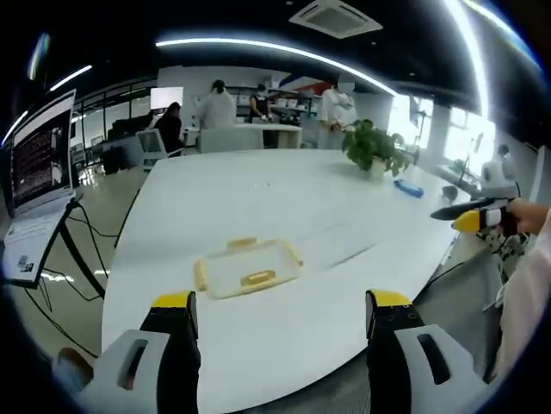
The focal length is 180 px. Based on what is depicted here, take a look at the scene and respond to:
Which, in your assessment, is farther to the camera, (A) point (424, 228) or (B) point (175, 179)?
(B) point (175, 179)

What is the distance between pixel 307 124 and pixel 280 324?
230.3 cm

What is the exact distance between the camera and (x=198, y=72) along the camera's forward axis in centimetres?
314.5

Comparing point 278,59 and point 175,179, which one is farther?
point 278,59

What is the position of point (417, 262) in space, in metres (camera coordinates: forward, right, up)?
(0.350, 0.343, -0.137)

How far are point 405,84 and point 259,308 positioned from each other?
617.8 cm

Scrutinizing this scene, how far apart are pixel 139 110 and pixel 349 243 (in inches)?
198.72

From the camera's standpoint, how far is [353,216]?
526mm

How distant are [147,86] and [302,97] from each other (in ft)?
12.971

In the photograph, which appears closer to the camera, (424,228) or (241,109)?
(424,228)

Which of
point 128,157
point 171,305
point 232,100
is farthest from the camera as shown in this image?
point 128,157

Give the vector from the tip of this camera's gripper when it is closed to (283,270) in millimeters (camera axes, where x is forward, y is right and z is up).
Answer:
(206, 8, -67)

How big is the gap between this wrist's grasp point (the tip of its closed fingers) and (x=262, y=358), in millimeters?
162

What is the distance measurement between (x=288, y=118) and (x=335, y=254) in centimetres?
474.0

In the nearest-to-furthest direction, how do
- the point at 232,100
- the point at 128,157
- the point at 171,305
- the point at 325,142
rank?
the point at 171,305, the point at 325,142, the point at 232,100, the point at 128,157

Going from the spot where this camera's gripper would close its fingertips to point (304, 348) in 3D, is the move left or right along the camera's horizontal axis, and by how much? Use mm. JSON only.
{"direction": "right", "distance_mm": 35}

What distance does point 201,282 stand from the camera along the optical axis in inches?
11.10

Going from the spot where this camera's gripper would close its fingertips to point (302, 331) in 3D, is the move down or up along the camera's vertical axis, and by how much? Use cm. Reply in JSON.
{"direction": "down", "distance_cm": 13.1}

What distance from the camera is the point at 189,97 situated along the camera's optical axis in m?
3.320

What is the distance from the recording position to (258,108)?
3.469 meters

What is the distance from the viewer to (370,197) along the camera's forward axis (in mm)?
673

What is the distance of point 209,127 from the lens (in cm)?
200.9

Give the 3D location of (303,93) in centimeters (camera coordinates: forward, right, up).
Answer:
(398.5, 57.5, 290.8)

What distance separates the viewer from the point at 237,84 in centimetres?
374.0

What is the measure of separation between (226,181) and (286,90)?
480.1cm

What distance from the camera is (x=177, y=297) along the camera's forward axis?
0.088m

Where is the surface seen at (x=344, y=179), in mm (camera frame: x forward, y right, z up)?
(812, 299, 131)
